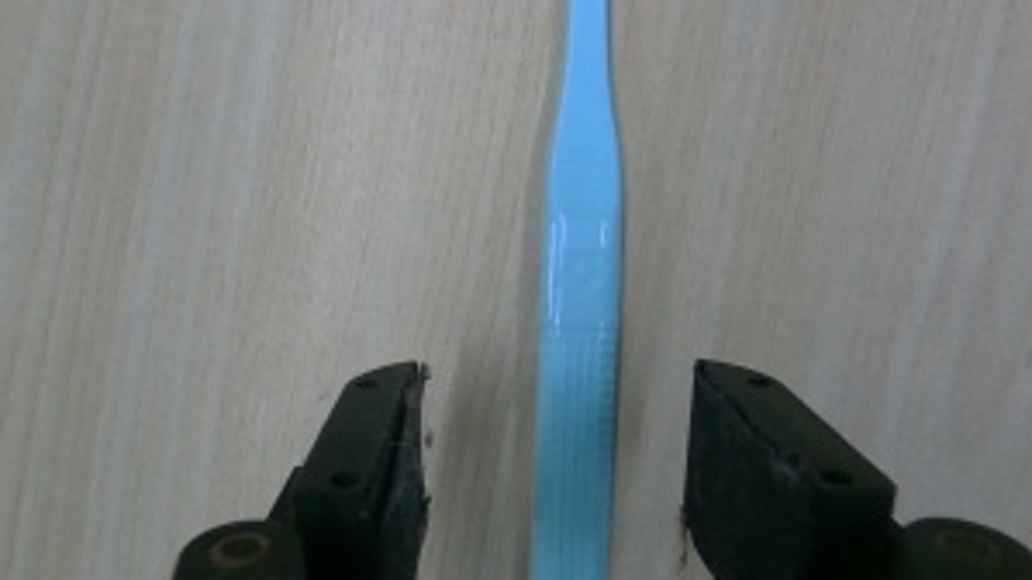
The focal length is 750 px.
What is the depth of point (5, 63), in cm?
12.8
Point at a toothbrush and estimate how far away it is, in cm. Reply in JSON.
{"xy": [564, 561], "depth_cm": 12.4}
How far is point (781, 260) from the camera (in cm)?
12.3
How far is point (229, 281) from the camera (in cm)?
12.8
